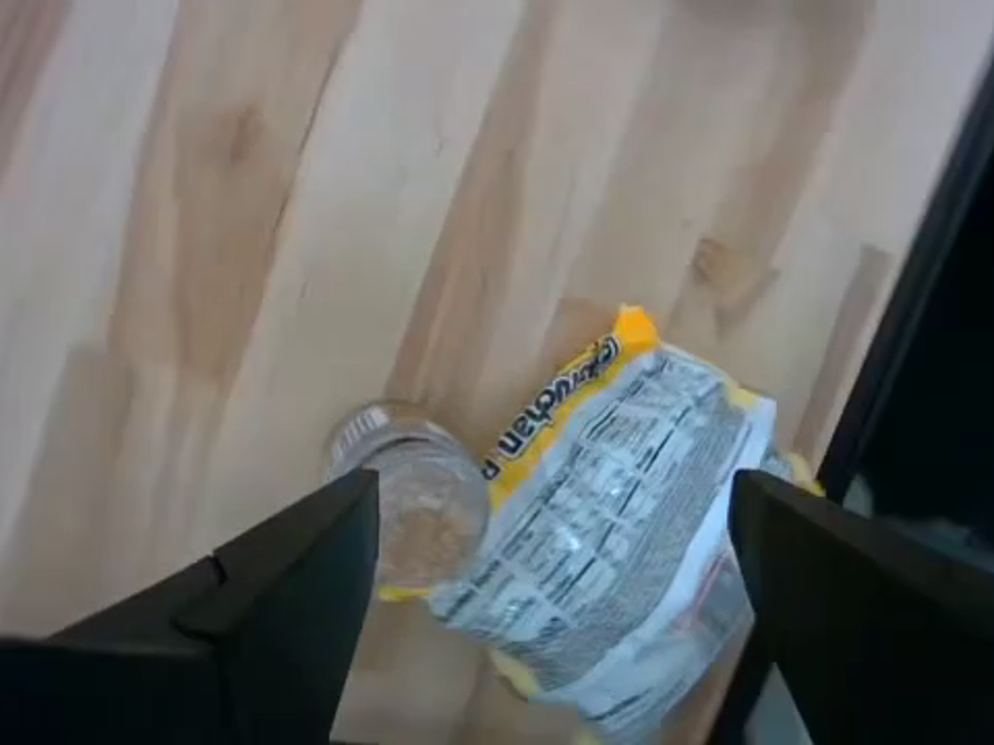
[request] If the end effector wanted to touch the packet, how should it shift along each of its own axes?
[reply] Right by 2.9 centimetres / down by 6.1 centimetres / forward by 8.0 centimetres
